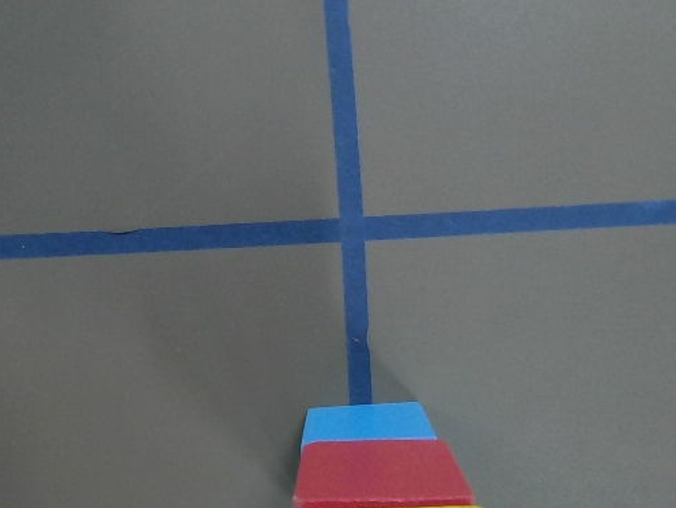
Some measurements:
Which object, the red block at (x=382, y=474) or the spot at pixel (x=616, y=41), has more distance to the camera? The spot at pixel (x=616, y=41)
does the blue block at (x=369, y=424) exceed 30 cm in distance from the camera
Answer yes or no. No
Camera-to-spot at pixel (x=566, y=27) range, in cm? 26.2 cm
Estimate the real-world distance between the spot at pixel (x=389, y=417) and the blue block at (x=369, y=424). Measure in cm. 1.0 cm
